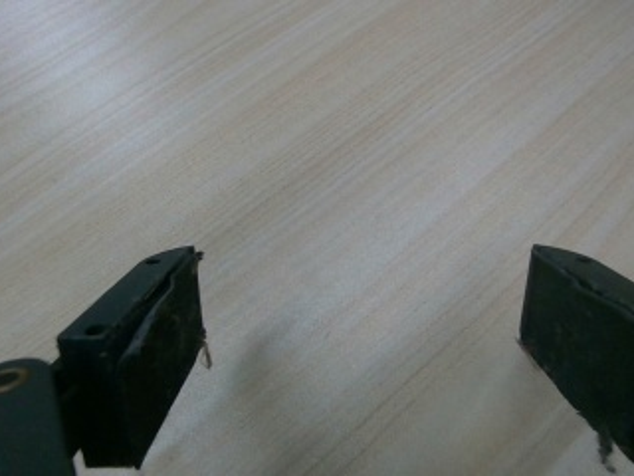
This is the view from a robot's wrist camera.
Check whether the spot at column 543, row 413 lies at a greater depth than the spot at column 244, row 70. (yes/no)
No
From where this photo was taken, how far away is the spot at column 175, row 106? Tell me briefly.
6.4 inches, roughly.
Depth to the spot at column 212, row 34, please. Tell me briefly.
It's 7.0 inches away.
